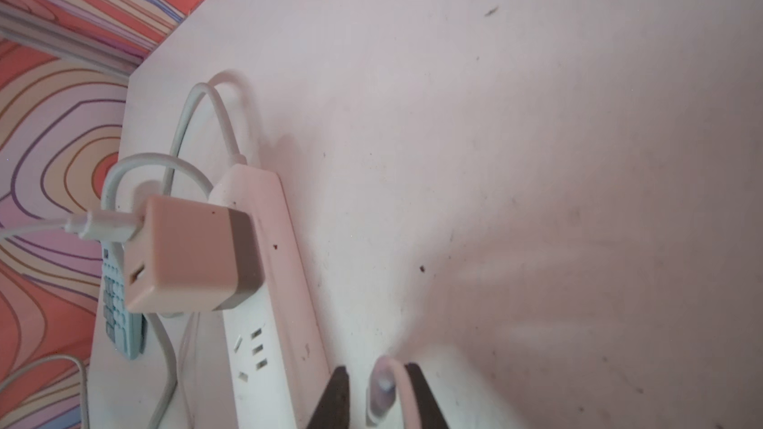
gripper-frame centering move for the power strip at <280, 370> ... 1.7in to the left / 1.1in down
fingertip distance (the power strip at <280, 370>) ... 2.3in
